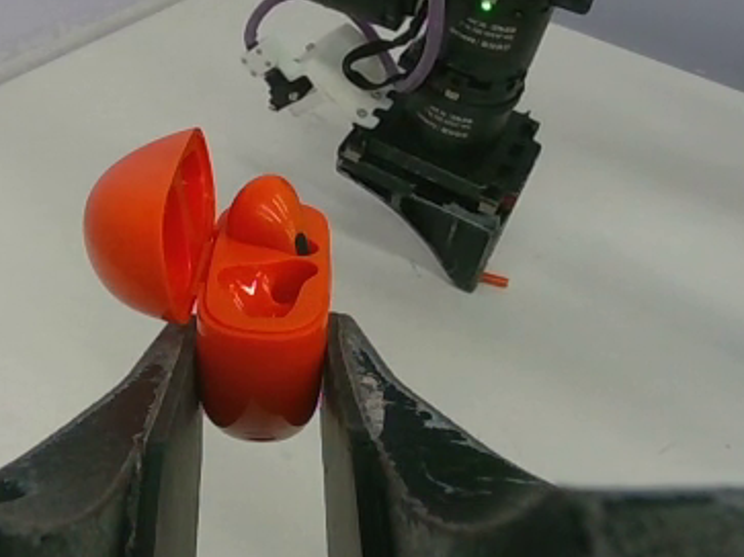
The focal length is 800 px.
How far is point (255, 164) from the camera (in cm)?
59.7
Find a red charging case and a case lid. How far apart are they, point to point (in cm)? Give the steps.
Red charging case: at (246, 271), depth ≈ 12.7 cm
Case lid: at (150, 209), depth ≈ 11.7 cm
Difference in the image plane ≈ 1.7 cm
Depth difference = 12.7 − 11.7 = 1.0 cm
Distance = √(difference in the image plane² + depth difference²) = √(1.7² + 1.0²) = 2.0 cm
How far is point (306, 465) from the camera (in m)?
0.412
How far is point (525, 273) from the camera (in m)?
0.515
